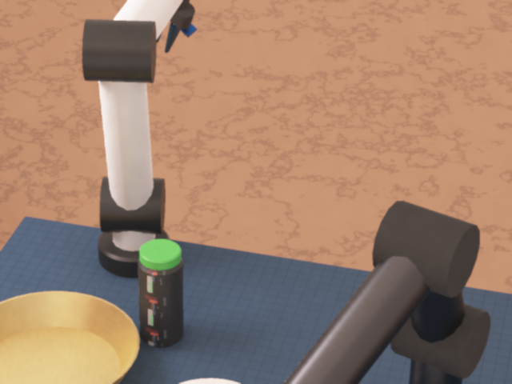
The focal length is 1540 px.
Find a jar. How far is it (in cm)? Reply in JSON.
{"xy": [161, 293], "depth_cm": 205.6}
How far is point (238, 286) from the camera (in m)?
2.239
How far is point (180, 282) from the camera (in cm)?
206.8
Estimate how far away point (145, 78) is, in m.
1.979
